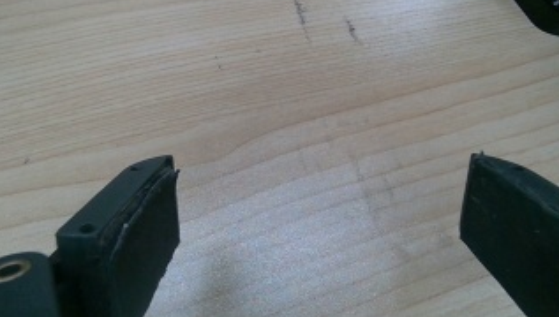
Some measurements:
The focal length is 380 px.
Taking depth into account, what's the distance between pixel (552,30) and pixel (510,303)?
Approximately 12.7 cm.
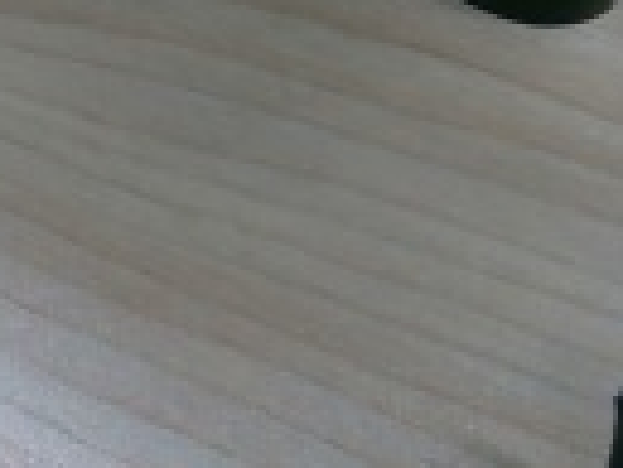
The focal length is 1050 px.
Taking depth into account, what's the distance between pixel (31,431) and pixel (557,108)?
Approximately 7.6 cm.
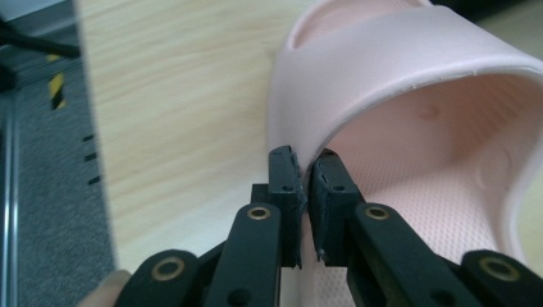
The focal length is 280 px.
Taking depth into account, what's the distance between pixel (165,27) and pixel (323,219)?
Approximately 25.1 cm.
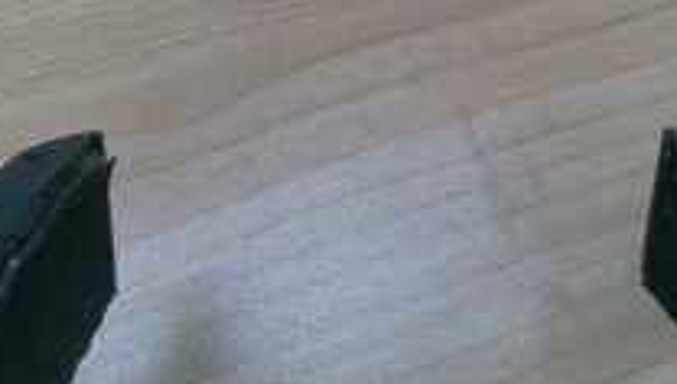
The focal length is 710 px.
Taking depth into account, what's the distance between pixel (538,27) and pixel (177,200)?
Approximately 8.4 cm.
